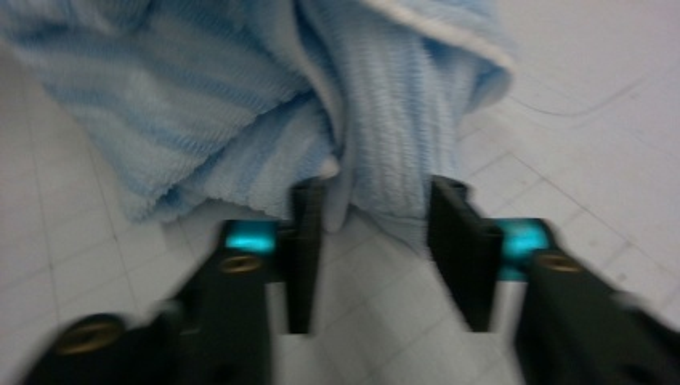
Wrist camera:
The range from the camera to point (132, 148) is 13.0 centimeters.
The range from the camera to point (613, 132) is 17.0 centimeters.
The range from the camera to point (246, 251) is 7.3 centimeters.
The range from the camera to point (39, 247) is 13.7 centimeters.
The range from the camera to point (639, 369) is 4.7 centimeters.
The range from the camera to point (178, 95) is 12.3 centimeters.
